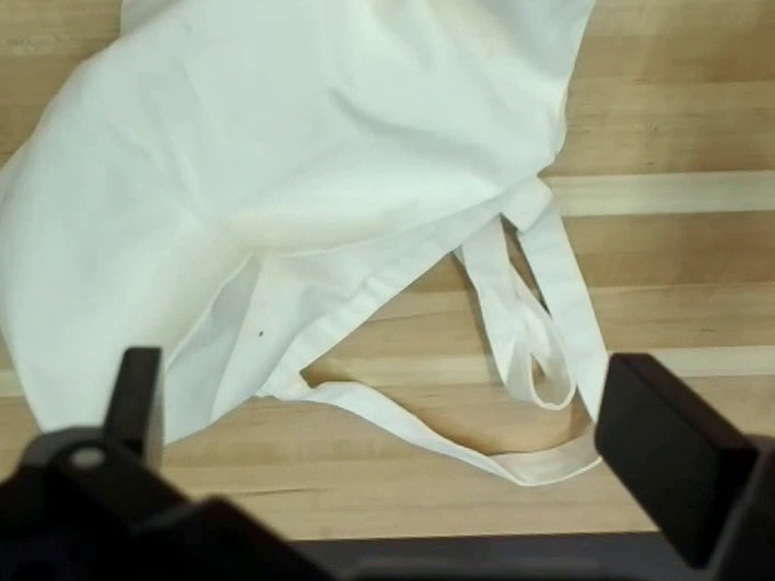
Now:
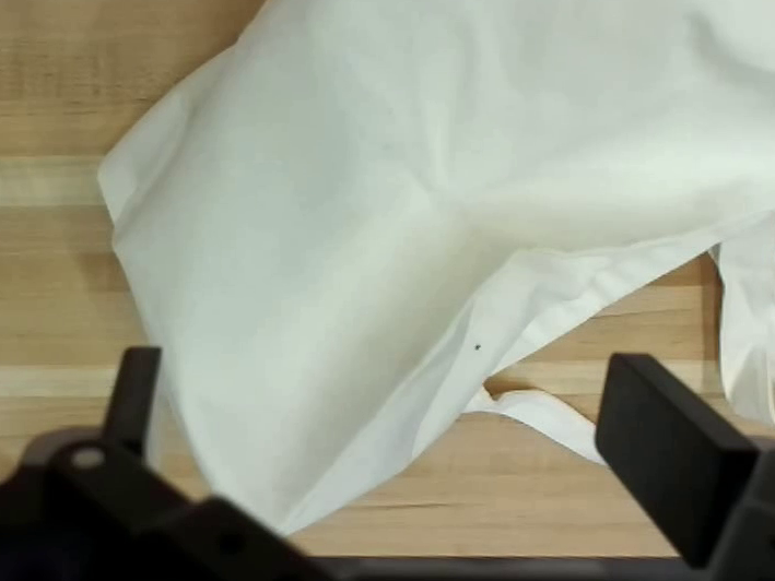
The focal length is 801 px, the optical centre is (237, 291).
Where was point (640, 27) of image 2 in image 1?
[304, 97]
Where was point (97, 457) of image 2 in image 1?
on the gripper
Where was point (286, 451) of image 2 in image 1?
[97, 406]
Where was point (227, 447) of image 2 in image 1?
[54, 404]
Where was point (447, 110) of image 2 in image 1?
[190, 154]
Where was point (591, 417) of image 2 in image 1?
[408, 407]
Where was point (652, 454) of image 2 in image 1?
on the gripper
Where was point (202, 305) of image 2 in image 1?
[27, 296]
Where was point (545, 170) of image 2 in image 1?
[270, 196]
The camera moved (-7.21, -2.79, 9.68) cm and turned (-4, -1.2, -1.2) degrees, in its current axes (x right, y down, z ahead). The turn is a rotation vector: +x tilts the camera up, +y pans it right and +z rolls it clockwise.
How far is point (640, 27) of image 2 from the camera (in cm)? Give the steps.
In image 1: (304, 97)
Lens distortion: small
Corrected for the turn = (304, 97) rotated by (4, 1.2, 1.2) degrees = (327, 38)
Shift in x = 327 - 640 = -313 px
Pixels from centre = 327 - 237 = 90 px
Depth = (focal length * move right - pixels from centre * move ahead) / shift = (801 * (-7.21) - 90 * 9.68) / (-313) = (-5775.21 - 871.2) / (-313) = -6646.41 / (-313) = 21.2 cm
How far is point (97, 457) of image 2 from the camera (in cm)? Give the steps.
In image 1: it moves with the camera, so can't triangulate
Depth: about 11.3 cm
